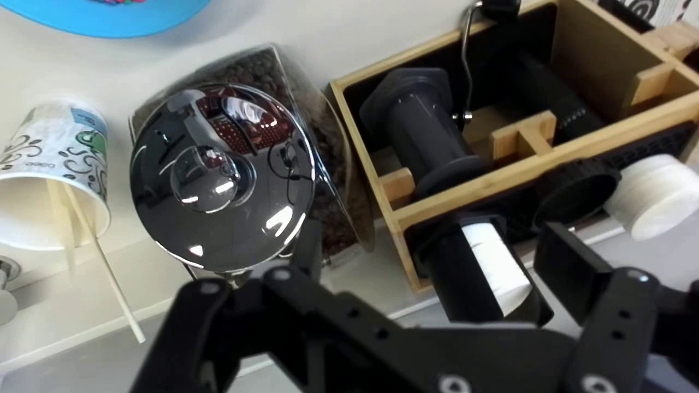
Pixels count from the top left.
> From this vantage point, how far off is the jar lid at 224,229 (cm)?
27.3
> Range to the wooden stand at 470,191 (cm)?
29.0
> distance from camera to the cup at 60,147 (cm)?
31.8
